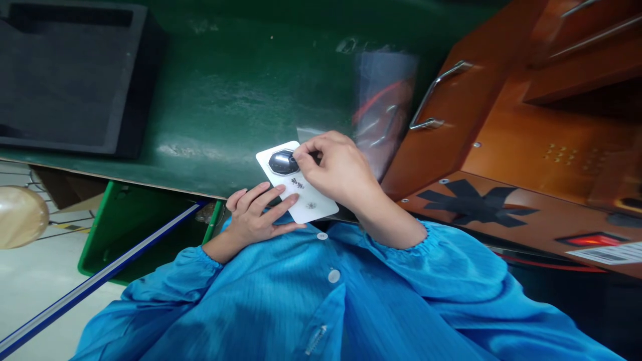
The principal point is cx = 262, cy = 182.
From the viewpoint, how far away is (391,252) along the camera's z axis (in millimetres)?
193

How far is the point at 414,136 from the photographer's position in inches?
9.05

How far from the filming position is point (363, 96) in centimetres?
25.8

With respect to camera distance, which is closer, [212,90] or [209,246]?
[212,90]

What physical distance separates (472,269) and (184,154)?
38.4cm

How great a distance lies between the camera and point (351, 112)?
10.18 inches

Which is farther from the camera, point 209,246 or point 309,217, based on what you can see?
point 209,246

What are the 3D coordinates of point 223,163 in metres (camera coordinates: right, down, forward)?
(-0.062, -0.041, 0.259)

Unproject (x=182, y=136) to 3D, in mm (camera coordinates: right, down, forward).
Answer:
(-131, -101, 263)

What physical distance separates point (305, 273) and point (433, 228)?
6.85 inches

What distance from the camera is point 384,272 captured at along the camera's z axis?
0.23m

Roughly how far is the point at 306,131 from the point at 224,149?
0.453 ft

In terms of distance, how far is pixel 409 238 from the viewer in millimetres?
169

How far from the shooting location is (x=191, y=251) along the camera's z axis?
31.0 centimetres

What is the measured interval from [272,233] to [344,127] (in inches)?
10.26

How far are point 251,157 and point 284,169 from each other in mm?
59

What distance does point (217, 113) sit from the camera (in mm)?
263

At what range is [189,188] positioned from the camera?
264 mm

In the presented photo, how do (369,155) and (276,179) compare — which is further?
(369,155)

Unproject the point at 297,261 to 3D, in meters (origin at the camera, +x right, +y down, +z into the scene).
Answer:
(0.052, 0.152, 0.234)

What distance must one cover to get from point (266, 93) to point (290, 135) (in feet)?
0.33
